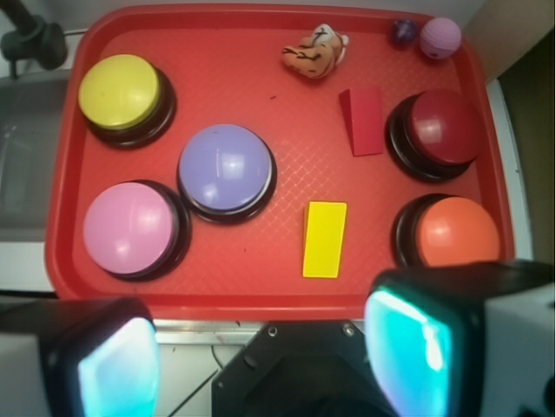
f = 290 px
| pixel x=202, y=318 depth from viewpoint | 22.8 cm |
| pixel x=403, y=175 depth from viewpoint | 26.1 cm |
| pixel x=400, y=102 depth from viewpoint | 26.4 cm |
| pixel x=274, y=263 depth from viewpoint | 24.5 cm |
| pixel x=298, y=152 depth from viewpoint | 26.2 cm |
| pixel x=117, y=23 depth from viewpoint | 27.2 cm |
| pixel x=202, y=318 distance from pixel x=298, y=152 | 16.5 cm |
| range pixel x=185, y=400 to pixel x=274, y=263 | 13.7 cm |
